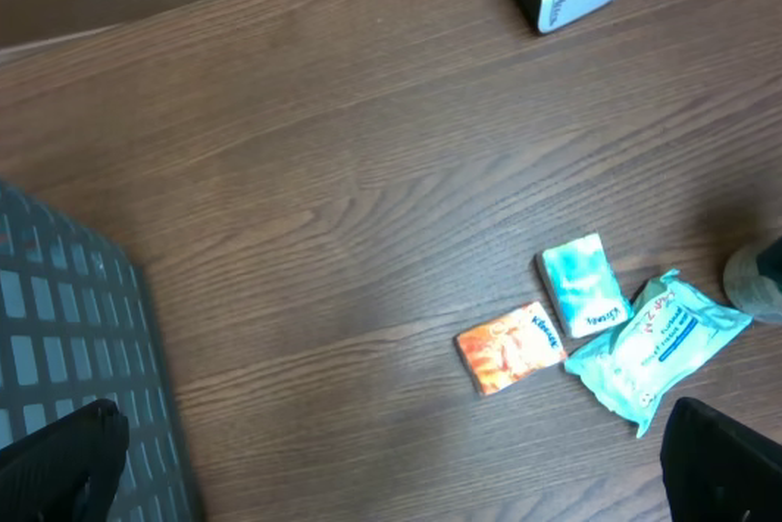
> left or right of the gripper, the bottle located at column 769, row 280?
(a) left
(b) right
(b) right
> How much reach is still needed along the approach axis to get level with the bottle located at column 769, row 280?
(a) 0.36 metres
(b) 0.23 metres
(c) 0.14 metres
(b) 0.23 metres
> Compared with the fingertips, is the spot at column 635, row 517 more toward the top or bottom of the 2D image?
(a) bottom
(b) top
(a) bottom
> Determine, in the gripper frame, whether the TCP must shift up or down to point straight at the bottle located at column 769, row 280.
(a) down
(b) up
(a) down
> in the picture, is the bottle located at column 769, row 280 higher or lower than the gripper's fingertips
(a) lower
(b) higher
(b) higher
